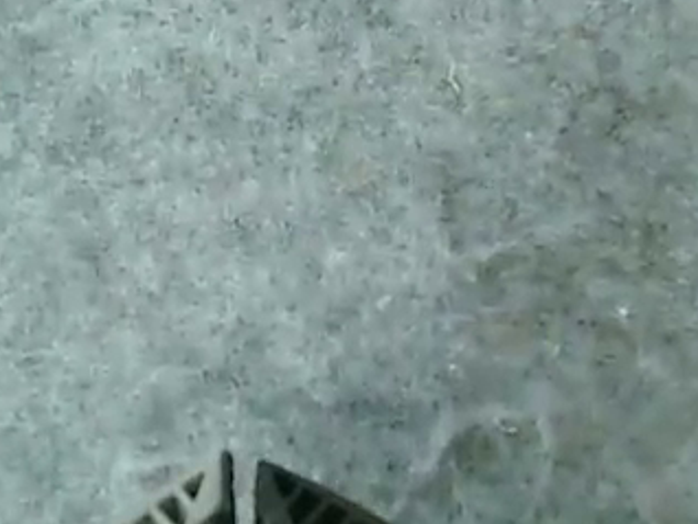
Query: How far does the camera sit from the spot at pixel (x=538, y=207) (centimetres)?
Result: 18.2 cm.
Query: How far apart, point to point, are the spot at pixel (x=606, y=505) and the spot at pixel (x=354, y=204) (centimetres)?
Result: 6.8 cm.
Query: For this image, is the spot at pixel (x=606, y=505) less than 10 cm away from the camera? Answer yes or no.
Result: No.
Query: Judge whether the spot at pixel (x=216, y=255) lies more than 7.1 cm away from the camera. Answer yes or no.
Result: Yes.
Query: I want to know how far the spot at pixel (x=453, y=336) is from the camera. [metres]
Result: 0.173 m.
